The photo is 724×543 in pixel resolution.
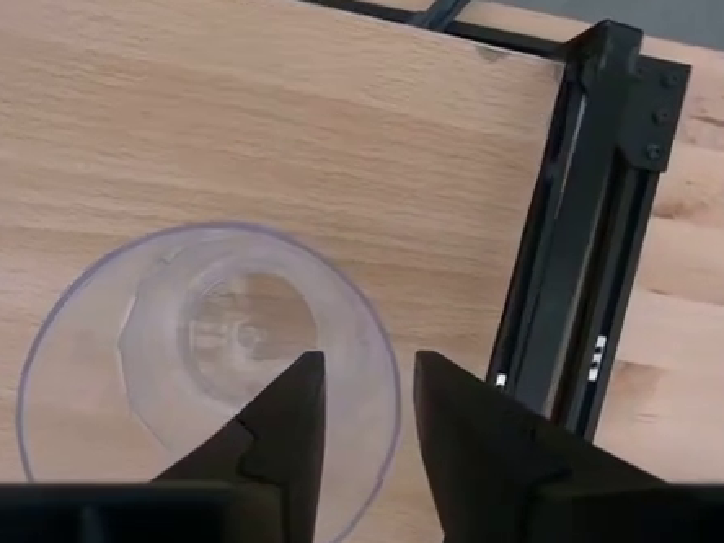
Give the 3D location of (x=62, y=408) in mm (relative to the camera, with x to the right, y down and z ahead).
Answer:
(-105, 48, 177)

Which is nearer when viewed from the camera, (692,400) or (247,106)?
(247,106)

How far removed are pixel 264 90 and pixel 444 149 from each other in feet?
0.205

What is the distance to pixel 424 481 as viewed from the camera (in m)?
0.189

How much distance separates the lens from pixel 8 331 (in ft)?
0.569

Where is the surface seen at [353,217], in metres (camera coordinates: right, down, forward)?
(-0.003, -0.018, 0.180)

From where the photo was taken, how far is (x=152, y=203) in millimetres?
174

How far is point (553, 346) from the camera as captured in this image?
15.5 centimetres

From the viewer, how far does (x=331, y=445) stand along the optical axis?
0.186 meters

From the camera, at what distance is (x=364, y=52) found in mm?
174

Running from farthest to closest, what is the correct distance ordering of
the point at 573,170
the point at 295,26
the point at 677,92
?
1. the point at 677,92
2. the point at 295,26
3. the point at 573,170

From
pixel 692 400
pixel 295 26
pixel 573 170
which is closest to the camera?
pixel 573 170

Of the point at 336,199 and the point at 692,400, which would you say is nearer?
the point at 336,199

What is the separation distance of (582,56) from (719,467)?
324 mm

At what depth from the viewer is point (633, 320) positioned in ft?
1.125

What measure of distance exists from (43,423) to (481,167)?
17.6 cm

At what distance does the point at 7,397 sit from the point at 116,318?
48mm

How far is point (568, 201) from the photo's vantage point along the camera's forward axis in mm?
151

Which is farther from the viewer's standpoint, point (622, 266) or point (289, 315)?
point (622, 266)

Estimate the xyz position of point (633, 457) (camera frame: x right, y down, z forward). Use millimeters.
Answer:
(177, 122, 353)

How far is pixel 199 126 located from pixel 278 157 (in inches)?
1.09

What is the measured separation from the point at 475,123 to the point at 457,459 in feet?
0.413

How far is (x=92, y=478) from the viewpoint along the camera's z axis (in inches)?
7.10
